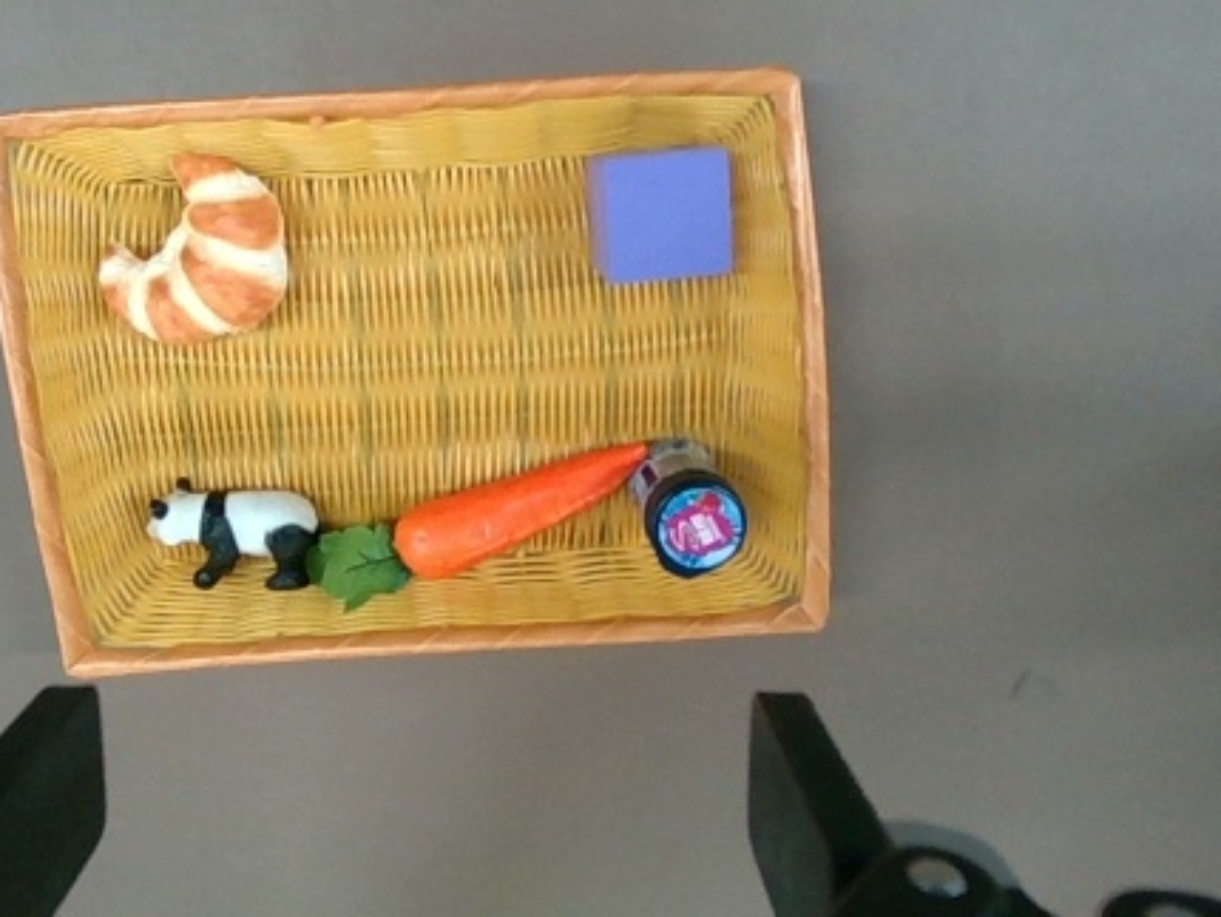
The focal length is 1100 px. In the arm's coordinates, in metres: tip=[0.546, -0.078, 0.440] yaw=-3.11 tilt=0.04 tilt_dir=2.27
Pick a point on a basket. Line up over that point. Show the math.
Basket: pixel (444, 350)
Spot straight below the gripper: (458, 362)
Error right in the picture ~ -0.008 m
Error up in the picture ~ 0.007 m
Picture right, in the arm's axes = (cos(yaw), sin(yaw)) = (cos(-3.11), sin(-3.11)) = (-1.000, -0.032)
Picture up, in the arm's axes = (-sin(yaw), cos(yaw)) = (0.032, -1.000)
Move = error right * picture right + error up * picture up = -0.008 * (-1.000, -0.032) + 0.007 * (0.032, -1.000) = (0.008, -0.007) m
Goal = tip + move = (0.546, -0.078) + (0.008, -0.007) = (0.554, -0.085) m
Length of the move = sqrt(0.008**2 + (-0.007)**2) = 0.011 m
Lined up before the move (within 0.02 m)? 0.011 < 0.02, so yes
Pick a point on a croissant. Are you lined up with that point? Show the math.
Croissant: pixel (217, 273)
Spot straight below the gripper: (458, 362)
Error right in the picture ~ -0.117 m
Error up in the picture ~ 0.054 m
Picture right, in the arm's axes = (cos(yaw), sin(yaw)) = (cos(-3.11), sin(-3.11)) = (-1.000, -0.032)
Picture up, in the arm's axes = (-sin(yaw), cos(yaw)) = (0.032, -1.000)
Move = error right * picture right + error up * picture up = -0.117 * (-1.000, -0.032) + 0.054 * (0.032, -1.000) = (0.119, -0.050) m
Goal = tip + move = (0.546, -0.078) + (0.119, -0.050) = (0.665, -0.128) m
Length of the move = sqrt(0.119**2 + (-0.050)**2) = 0.129 m
Lined up (within 0.02 m)? 0.129 >= 0.02, so no
